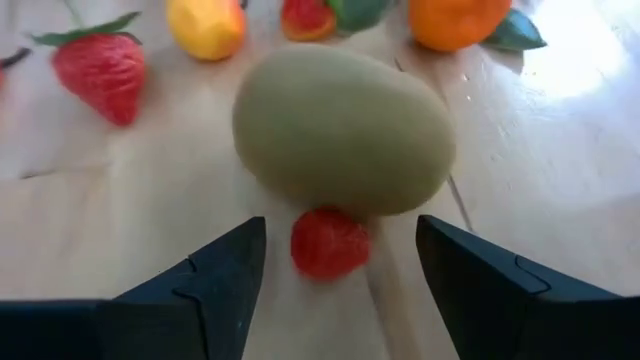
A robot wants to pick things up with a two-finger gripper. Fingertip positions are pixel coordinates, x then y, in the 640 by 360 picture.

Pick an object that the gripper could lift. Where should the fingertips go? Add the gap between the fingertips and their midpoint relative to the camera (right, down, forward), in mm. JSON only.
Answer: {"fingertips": [[39, 63], [183, 102]], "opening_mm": 68, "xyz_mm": [-87, -41, 136]}

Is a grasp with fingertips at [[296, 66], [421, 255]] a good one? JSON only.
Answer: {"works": true}

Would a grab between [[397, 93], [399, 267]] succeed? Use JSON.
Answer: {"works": true}

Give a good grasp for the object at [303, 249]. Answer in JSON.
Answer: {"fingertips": [[216, 138], [462, 187]]}

